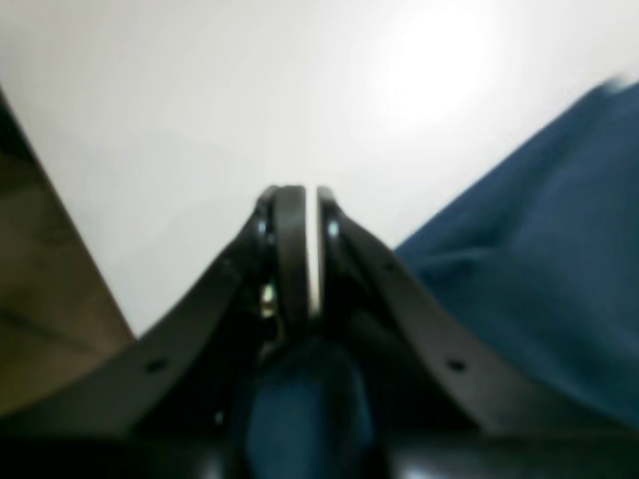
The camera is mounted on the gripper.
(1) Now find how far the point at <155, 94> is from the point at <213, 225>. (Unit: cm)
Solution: It's about 6 centimetres.
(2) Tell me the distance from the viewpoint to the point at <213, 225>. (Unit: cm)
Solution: It's 15 centimetres away.
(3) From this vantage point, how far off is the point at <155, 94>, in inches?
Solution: Depth: 6 inches.
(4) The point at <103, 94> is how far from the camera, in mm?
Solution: Estimated at 154 millimetres.
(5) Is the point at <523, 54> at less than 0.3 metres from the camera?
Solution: yes
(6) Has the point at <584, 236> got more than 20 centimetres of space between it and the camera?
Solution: no
